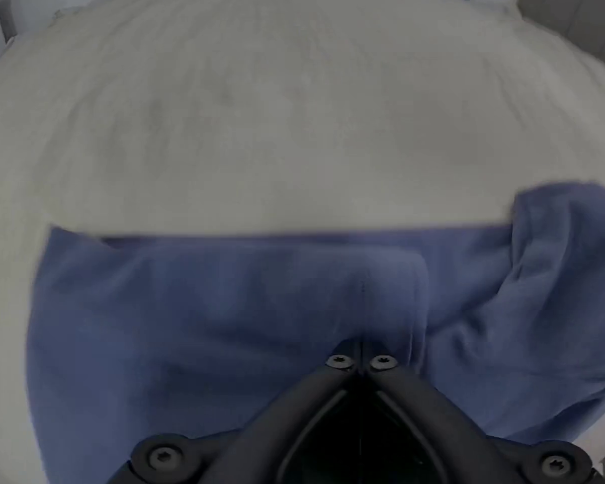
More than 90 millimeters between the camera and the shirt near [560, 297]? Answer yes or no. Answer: Yes.
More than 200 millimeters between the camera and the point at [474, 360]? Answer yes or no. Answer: No.
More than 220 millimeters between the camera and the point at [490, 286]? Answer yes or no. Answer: No.
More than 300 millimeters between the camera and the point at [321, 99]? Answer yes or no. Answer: No.
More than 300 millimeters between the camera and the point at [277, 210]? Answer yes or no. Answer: No.
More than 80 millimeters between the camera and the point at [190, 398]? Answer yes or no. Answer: Yes.
